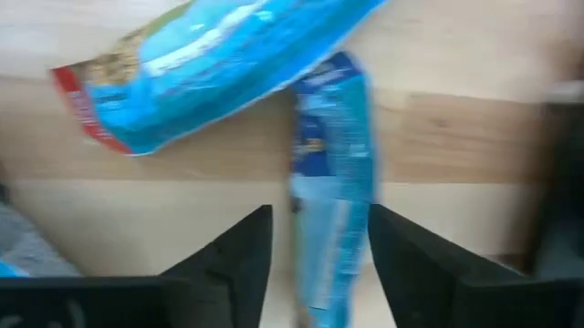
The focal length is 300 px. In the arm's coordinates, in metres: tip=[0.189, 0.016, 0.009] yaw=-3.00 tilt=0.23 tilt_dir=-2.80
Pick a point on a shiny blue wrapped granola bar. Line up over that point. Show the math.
Shiny blue wrapped granola bar: pixel (333, 190)
Spot straight below the gripper: (320, 213)
Error right in the image ≈ 0.005 m
Error up in the image ≈ 0.008 m
Image right, in the arm's axes = (cos(yaw), sin(yaw)) = (cos(-3.00), sin(-3.00)) = (-0.990, -0.141)
Image up, in the arm's axes = (-sin(yaw), cos(yaw)) = (0.141, -0.990)
Move = error right × image right + error up × image up = 0.005 × (-0.990, -0.141) + 0.008 × (0.141, -0.990) = (-0.004, -0.009) m
Goal = tip + move = (0.189, 0.016) + (-0.004, -0.009) = (0.185, 0.007) m
Length of the move = √((-0.004)² + (-0.009)²) = 0.010 m
Lined up before moving (within 0.02 m)? 0.010 < 0.02, so yes
